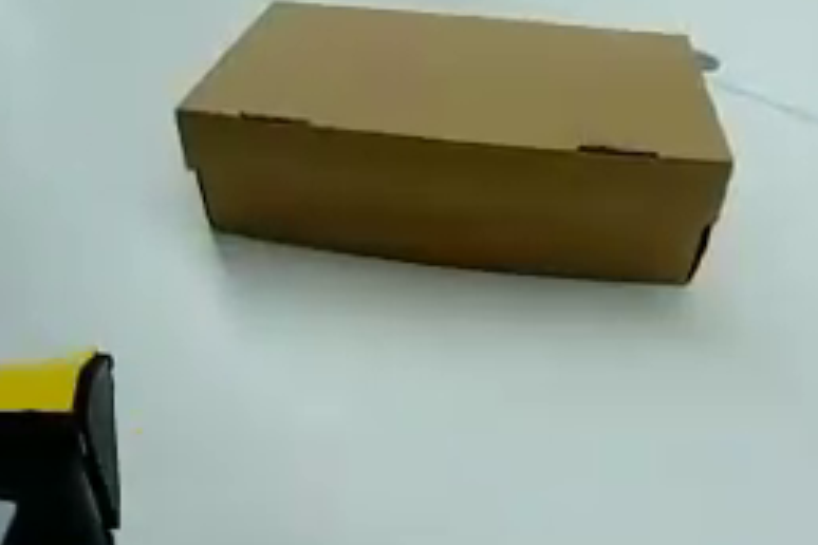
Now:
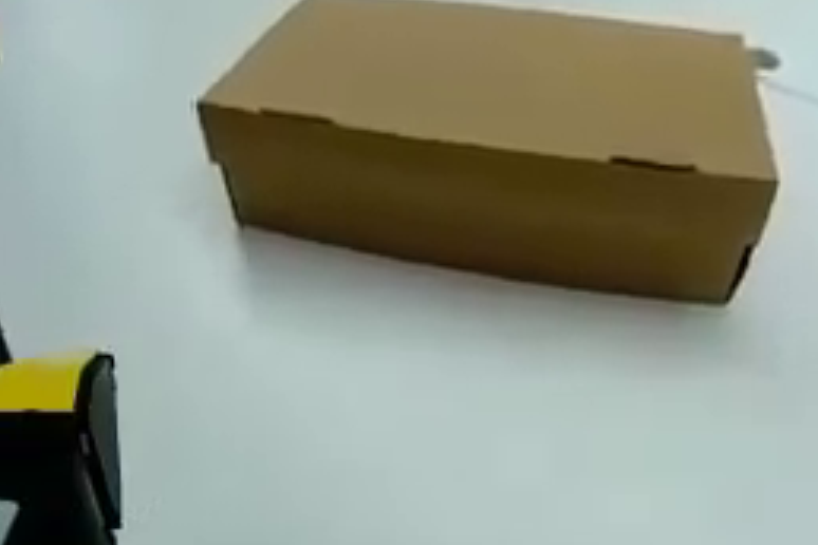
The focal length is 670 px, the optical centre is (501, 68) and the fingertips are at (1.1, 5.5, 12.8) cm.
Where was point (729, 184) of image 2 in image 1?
[689, 167]
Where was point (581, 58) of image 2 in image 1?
[541, 59]
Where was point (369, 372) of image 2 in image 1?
[355, 363]
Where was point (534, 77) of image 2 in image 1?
[498, 77]
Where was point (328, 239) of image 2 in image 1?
[301, 240]
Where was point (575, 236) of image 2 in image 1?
[543, 224]
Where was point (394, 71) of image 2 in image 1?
[365, 75]
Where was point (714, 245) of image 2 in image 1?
[675, 227]
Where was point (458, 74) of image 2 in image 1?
[426, 76]
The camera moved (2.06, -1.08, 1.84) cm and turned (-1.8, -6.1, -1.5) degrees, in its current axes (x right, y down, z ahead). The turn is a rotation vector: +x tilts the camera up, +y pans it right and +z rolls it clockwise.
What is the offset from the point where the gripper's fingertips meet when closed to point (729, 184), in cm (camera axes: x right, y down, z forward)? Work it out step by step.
Same point in image 1: (689, 167)
Lens distortion: too large to triangulate
Depth by eye: about 29.0 cm
Right of the camera: about 10.4 cm
Down from the camera: about 5.3 cm
From the fingertips = (right, down, depth) - fingertips = (10.4, 5.3, 29.0) - (1.1, 5.5, 12.8) = (9.3, -0.2, 16.2) cm
Between the fingers? no
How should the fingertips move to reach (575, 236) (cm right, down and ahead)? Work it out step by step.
Same point in image 1: (543, 224)
Lens distortion: small
Corrected for the turn = (543, 224) rotated by (1.8, 6.1, 1.5) degrees = (611, 206)
Disparity in x = 611 - 575 = 36 px
Pixels from centre = 611 - 501 = 110 px
Depth = (focal length * move right - pixels from centre * move ahead) / disparity = (670 * 2.06 - 110 * 1.84) / 36 = (1380.2 - 202.4) / 36 = 1177.8 / 36 = 32.7 cm
Right of the camera: about 3.7 cm
Down from the camera: about 8.4 cm
From the fingertips = (right, down, depth) - fingertips = (3.7, 8.4, 32.7) - (1.1, 5.5, 12.8) = (2.6, 2.9, 19.9) cm
Between the fingers? no
